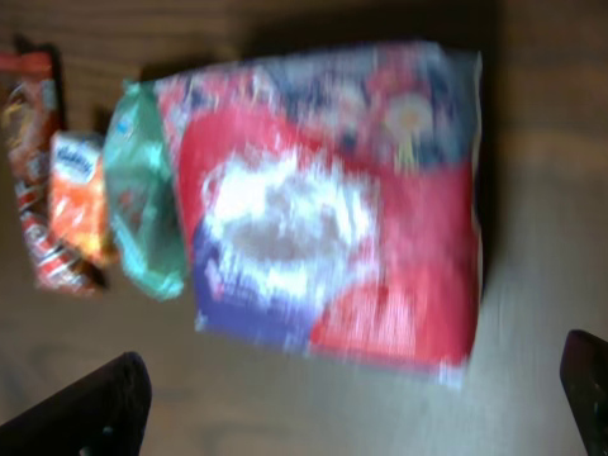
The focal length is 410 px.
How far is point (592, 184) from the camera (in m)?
0.16
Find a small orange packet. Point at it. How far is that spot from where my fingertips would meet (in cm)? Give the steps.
Where the fingertips would meet: pixel (341, 377), depth ≈ 9.5 cm
Small orange packet: pixel (80, 209), depth ≈ 24.8 cm
Forward = object depth - fingertip depth = 24.8 - 9.5 = 15.3 cm
Right of the fingertips ≈ -15.9 cm
Down from the fingertips ≈ -4.5 cm
Total distance = sqrt(forward^2 + right^2 + down^2) = sqrt(15.3^2 + (-15.9)^2 + (-4.5)^2) = 22.5 cm
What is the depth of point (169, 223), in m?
0.23
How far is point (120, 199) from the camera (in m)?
0.21
